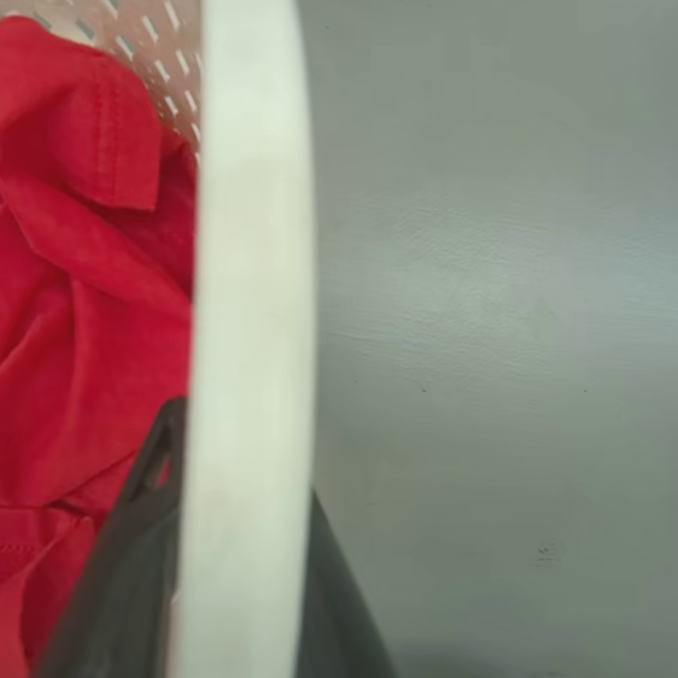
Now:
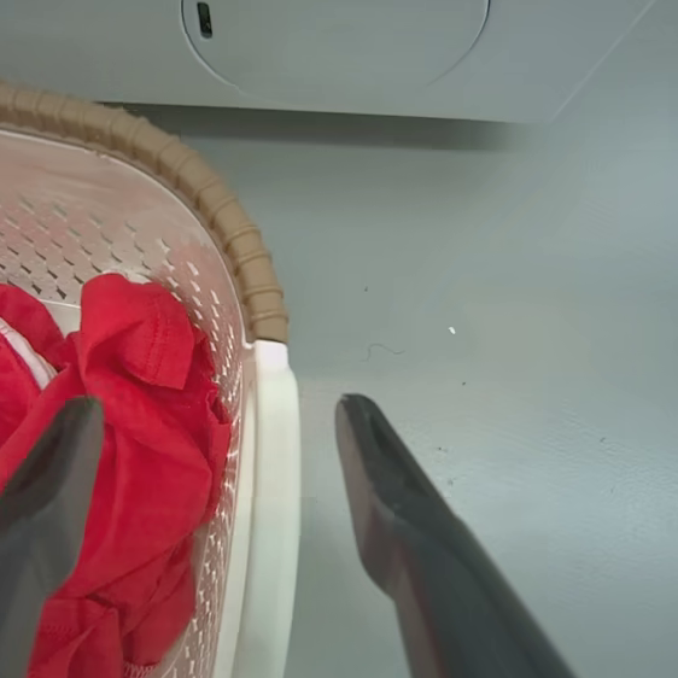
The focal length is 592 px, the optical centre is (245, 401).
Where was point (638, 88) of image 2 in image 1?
out of view
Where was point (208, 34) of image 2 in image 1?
out of view
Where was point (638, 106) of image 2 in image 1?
out of view
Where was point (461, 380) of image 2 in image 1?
out of view
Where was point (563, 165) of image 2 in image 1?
out of view
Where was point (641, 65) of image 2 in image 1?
out of view
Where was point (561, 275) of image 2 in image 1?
out of view
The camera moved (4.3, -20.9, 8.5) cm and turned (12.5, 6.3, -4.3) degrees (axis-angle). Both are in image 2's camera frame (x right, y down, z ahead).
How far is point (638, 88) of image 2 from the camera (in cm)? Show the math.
In image 1: out of view, so can't triangulate
Depth ≈ 27.9 cm
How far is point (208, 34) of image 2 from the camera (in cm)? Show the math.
In image 1: out of view, so can't triangulate
Depth ≈ 23.1 cm
